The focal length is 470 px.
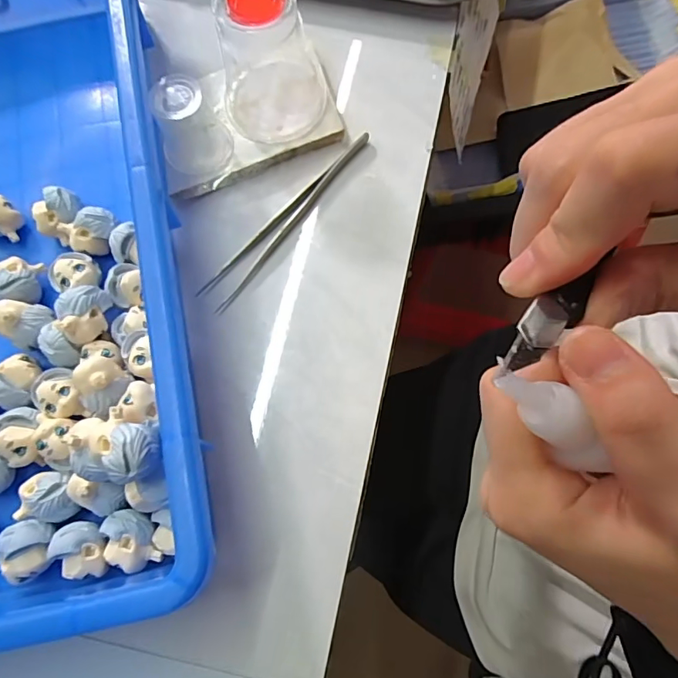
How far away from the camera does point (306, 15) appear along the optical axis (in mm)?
323

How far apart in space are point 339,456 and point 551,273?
0.492ft

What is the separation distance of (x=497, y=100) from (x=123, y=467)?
56.4cm

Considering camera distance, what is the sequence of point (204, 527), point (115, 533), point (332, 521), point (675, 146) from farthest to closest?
1. point (332, 521)
2. point (115, 533)
3. point (204, 527)
4. point (675, 146)

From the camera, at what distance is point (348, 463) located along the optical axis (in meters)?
0.239

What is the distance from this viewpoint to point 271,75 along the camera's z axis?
30.0 cm

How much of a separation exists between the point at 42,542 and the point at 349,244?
8.41 inches

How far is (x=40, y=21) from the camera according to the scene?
1.069 ft

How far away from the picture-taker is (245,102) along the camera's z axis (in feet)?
0.966

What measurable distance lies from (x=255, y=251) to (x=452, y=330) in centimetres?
67.3

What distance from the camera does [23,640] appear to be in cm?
16.5

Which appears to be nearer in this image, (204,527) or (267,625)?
(204,527)

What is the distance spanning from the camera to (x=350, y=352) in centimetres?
25.6

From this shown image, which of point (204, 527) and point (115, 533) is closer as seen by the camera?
point (204, 527)

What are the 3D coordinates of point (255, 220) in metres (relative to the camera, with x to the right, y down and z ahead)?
(-0.048, -0.067, 0.284)

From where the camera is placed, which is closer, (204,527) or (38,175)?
(204,527)

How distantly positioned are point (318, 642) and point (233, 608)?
43 mm

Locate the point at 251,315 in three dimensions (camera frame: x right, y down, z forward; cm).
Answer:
(-4.8, -1.2, 26.5)

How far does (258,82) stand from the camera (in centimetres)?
30.0

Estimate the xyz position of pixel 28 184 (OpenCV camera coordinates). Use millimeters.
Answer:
(-181, -88, 290)

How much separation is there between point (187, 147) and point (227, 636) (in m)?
0.261

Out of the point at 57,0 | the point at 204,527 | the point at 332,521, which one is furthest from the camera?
the point at 57,0

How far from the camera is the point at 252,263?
0.886 ft
